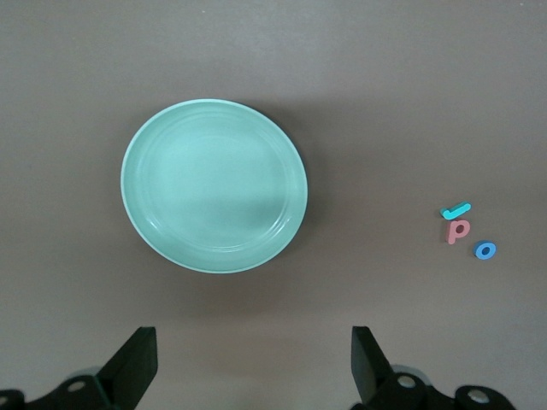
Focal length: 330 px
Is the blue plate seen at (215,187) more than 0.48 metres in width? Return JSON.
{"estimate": false}
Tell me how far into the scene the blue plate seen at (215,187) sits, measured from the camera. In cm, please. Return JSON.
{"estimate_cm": 37.4}
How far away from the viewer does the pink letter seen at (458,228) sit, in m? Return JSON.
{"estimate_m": 0.404}
